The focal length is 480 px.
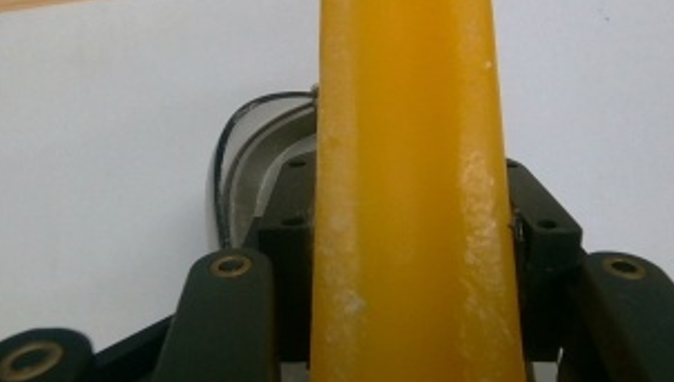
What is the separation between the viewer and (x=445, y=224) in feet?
0.255

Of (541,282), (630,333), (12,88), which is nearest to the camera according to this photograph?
(630,333)

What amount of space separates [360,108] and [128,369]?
55 millimetres

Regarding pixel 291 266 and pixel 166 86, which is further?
pixel 166 86

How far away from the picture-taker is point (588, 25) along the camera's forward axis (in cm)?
22.3

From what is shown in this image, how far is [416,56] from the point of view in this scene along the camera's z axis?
8.8 cm

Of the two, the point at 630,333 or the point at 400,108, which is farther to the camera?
the point at 400,108

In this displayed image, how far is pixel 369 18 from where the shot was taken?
0.298ft

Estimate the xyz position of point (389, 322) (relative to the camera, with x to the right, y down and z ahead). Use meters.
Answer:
(0.008, 0.020, 0.073)

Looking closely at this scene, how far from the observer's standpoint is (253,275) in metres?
0.075

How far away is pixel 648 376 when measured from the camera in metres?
0.052

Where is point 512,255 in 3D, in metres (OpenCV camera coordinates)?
(0.028, 0.010, 0.076)

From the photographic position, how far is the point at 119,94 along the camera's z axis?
0.636 ft

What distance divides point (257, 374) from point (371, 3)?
6.9cm

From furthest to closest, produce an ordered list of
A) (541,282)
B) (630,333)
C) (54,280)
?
(54,280), (541,282), (630,333)

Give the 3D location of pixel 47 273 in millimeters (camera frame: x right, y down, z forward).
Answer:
(-99, 29, 171)

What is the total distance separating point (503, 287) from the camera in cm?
7.4

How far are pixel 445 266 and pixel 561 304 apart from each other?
2.3 cm

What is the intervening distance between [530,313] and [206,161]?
0.141 metres

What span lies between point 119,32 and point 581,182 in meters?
0.200

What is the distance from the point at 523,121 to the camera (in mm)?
204

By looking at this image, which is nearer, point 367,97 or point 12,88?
point 367,97

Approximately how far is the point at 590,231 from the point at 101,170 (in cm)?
19.2
